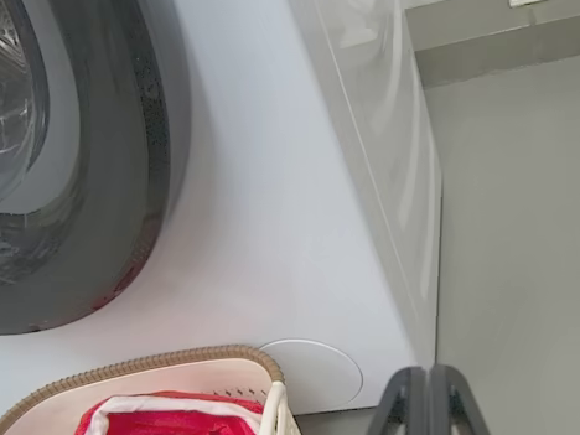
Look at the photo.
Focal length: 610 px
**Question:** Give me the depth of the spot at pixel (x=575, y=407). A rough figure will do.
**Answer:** It's roughly 20 inches from the lens.

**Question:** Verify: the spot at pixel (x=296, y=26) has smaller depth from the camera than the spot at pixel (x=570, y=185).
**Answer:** yes

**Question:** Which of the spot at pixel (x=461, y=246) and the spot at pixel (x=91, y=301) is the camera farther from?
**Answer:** The spot at pixel (x=461, y=246) is the farther one.

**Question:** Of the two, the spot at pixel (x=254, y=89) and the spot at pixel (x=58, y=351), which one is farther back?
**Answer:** The spot at pixel (x=58, y=351) sits farther back.

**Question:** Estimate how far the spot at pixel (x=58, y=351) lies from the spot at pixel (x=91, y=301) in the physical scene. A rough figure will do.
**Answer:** Roughly 5 inches.

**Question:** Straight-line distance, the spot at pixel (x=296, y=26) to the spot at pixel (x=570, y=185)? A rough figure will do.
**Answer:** About 21 inches.

